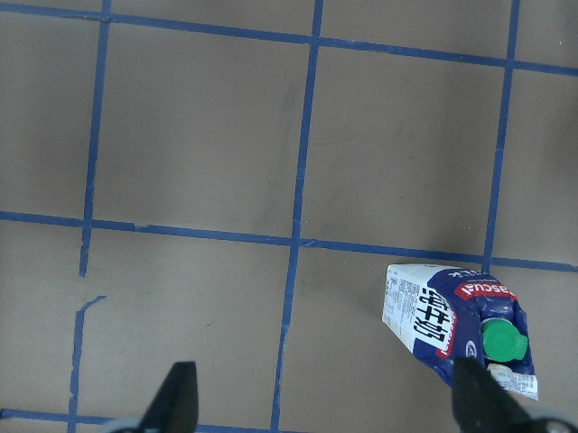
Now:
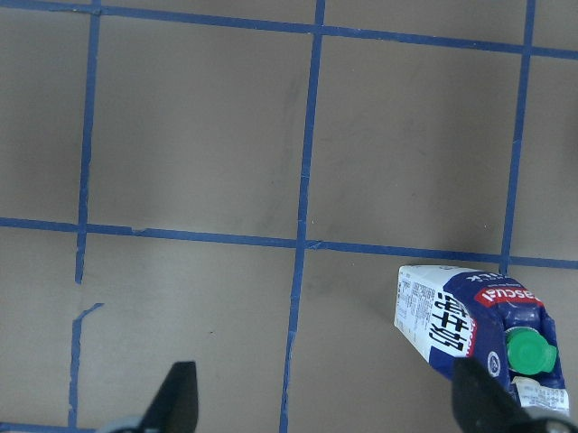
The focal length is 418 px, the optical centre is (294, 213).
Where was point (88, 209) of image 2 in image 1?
[93, 205]
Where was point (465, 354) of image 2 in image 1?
[446, 344]
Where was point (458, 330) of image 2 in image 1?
[440, 322]
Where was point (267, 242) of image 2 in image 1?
[263, 239]
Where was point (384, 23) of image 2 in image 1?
[376, 36]
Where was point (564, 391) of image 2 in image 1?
[534, 377]
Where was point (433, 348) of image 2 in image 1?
[416, 340]
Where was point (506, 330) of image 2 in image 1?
[482, 321]
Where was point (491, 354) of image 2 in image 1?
[469, 343]
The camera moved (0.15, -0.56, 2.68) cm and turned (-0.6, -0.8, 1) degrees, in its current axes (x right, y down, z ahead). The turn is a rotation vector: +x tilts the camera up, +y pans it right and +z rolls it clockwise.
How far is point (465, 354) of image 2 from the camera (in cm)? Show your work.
Same point in image 1: (446, 344)
Lens distortion: small
With the camera's turn undone = (446, 344) rotated by (0.6, 0.8, -1) degrees = (454, 337)
Shift in y = 337 - 354 = -17 px
Pixels from centre = 337 - 213 = 124 px
Depth = (focal length * move down - pixels from centre * move ahead) / shift = (418 * (-0.56) - 124 * 2.68) / (-17) = (-234.08 - 332.32) / (-17) = -566.4 / (-17) = 33.3 cm
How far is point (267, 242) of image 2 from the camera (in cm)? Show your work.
Same point in image 1: (263, 239)
Lens distortion: small
With the camera's turn undone = (263, 239) rotated by (0.6, 0.8, -1) degrees = (269, 235)
Shift in y = 235 - 242 = -7 px, too small to triangulate
Depth by eye ~ 47.2 cm
